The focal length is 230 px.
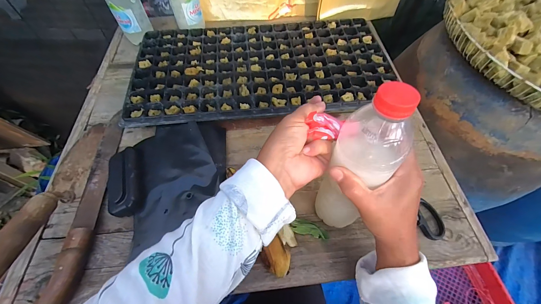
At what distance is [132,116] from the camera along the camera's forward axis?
16.06 inches

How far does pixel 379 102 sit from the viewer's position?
18.4 centimetres

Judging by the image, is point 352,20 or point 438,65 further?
point 352,20

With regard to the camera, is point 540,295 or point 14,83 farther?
point 540,295

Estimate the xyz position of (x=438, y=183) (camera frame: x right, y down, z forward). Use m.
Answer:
(0.286, 0.055, 0.395)

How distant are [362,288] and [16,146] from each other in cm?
146.3

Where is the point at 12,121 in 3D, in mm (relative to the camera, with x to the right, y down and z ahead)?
(-1119, -134, 1002)

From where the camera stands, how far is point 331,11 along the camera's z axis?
570 millimetres

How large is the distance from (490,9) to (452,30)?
81 millimetres

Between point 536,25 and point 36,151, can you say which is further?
point 36,151

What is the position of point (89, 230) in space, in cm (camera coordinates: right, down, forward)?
(-25.1, 10.9, 32.2)

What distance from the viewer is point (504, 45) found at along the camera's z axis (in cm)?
37.5

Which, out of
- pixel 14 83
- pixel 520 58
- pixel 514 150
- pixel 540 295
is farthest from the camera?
pixel 540 295

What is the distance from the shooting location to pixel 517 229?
0.902 metres

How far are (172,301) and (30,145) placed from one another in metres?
1.373

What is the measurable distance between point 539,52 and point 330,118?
39.8cm

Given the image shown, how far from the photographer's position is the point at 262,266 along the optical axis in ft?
1.049

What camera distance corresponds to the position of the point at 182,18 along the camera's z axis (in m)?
0.536

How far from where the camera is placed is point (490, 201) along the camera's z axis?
552mm

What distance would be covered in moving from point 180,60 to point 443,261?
578 mm

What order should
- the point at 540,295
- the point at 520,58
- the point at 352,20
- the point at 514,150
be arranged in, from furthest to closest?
the point at 540,295 > the point at 352,20 > the point at 514,150 > the point at 520,58

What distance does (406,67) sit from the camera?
0.565 meters

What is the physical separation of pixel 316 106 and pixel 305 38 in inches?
12.88
